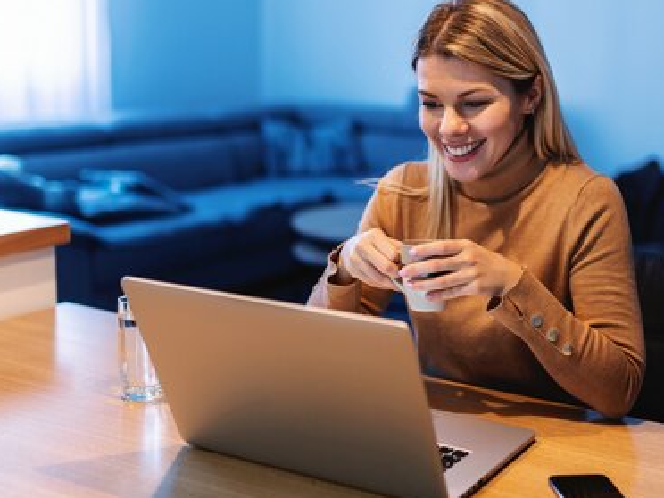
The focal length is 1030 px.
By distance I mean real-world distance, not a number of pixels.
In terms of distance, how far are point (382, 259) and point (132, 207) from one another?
3.04 meters

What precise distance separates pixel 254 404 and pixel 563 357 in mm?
425

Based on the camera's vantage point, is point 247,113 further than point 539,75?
Yes

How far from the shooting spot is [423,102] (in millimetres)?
1457

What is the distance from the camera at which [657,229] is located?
4743mm

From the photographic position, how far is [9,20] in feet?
15.8

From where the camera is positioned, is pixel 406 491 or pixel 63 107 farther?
pixel 63 107

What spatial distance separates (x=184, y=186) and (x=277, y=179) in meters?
0.58

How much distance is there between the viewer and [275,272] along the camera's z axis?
482 cm

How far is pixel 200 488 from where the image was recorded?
1092 millimetres

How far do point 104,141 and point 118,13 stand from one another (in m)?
0.99

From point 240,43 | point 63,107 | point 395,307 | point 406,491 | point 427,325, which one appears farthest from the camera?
point 240,43

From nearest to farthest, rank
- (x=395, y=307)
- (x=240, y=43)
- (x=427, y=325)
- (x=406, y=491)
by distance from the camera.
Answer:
(x=406, y=491) < (x=427, y=325) < (x=395, y=307) < (x=240, y=43)

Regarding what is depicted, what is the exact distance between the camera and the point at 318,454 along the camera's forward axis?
1.09 meters

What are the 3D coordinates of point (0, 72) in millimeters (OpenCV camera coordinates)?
(-1514, -811, 4838)

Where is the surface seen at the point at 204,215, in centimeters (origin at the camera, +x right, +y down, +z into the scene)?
(-54, -14, 444)

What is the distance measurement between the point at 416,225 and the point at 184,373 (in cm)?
62

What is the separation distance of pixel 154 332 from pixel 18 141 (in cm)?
352

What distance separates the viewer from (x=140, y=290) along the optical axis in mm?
1087

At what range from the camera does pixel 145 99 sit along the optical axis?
5.82 metres

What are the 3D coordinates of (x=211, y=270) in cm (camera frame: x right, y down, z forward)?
(-51, 9, 446)

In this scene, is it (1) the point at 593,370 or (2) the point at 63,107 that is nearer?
(1) the point at 593,370

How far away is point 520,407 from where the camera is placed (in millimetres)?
1336
